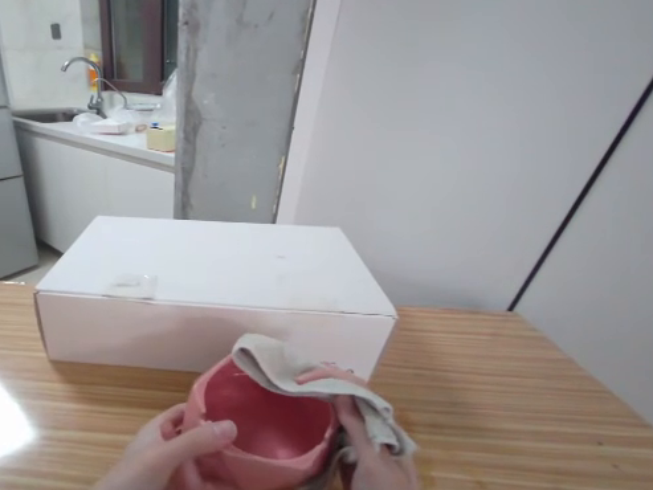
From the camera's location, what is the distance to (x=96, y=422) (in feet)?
1.15

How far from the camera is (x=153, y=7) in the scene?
157.4cm

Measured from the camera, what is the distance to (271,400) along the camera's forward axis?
0.35 meters

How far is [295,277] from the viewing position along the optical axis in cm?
46.3

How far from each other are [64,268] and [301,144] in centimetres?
50.0

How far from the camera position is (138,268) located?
0.41 metres

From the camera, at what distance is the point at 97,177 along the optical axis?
1200 millimetres

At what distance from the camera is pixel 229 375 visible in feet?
1.19

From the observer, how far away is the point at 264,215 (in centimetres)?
77.4

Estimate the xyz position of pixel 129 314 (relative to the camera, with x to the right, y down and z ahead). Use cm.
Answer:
(-18.4, 9.1, 36.9)

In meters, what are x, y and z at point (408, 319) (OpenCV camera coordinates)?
(0.097, 0.129, 0.638)

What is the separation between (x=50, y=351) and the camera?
39.1 cm

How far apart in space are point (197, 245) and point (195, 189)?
389mm

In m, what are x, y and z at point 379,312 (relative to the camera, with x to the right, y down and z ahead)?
(0.043, 0.083, 0.441)
